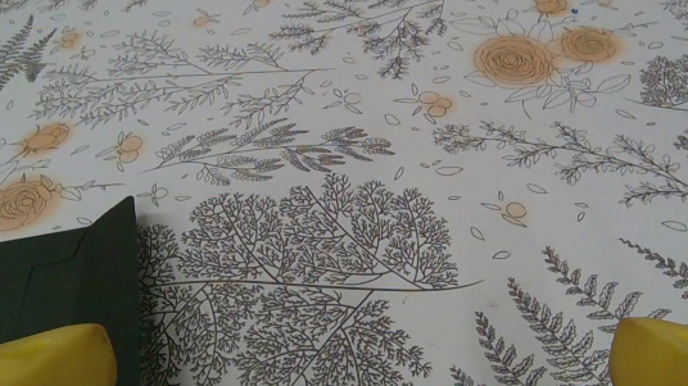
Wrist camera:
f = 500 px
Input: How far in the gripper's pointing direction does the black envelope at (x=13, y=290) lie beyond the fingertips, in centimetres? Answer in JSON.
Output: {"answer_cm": 8.1}
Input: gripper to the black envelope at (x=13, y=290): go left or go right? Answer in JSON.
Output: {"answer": "left"}
